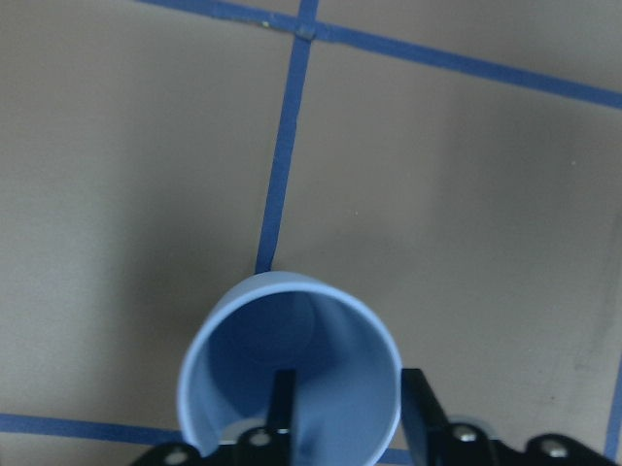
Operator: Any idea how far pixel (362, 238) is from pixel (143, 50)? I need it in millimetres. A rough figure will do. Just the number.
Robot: 169
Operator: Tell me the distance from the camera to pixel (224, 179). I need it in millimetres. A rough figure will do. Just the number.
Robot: 273
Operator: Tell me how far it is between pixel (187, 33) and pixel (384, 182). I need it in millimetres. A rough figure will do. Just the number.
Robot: 146
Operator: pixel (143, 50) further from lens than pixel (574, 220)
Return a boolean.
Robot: False
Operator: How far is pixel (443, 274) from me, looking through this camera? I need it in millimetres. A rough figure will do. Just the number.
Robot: 299
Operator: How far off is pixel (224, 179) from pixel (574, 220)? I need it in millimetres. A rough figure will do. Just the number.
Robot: 234
